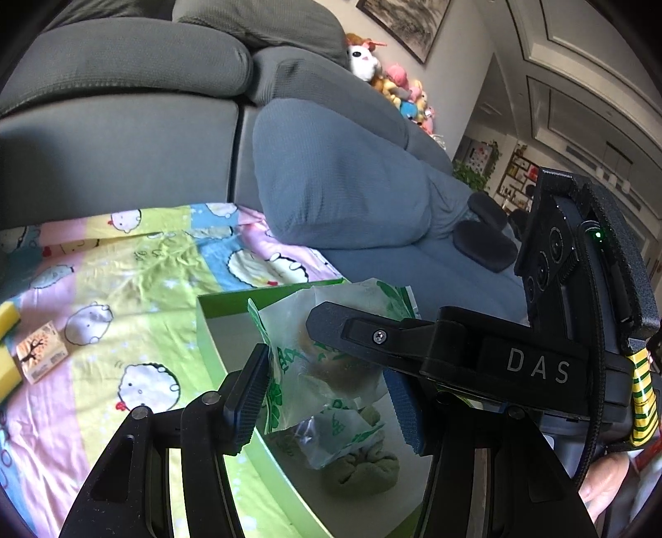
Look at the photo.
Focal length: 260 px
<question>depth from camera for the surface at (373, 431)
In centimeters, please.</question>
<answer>16.8</answer>
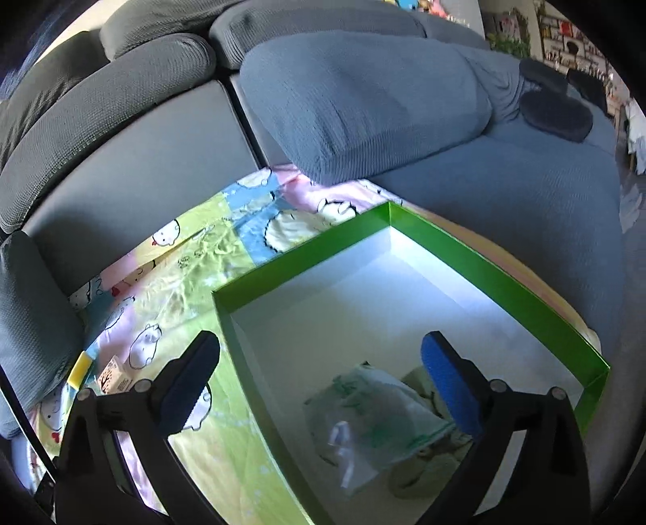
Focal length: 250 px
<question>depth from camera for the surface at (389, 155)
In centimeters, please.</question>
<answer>42.5</answer>
